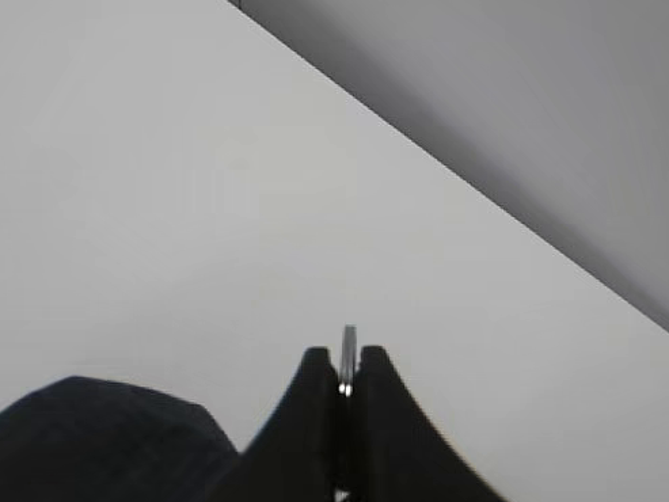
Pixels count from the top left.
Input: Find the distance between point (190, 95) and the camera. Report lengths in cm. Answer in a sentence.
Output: That's 42.3cm.
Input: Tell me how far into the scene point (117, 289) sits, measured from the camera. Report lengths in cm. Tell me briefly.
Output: Maybe 34.5cm.
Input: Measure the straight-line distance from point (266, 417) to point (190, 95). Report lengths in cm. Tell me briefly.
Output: Roughly 21.5cm.
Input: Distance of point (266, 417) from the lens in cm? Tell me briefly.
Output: Depth: 31.4cm.
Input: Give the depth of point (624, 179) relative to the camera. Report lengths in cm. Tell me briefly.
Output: Somewhere near 35.2cm.
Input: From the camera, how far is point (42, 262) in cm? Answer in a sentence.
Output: Its depth is about 35.1cm.
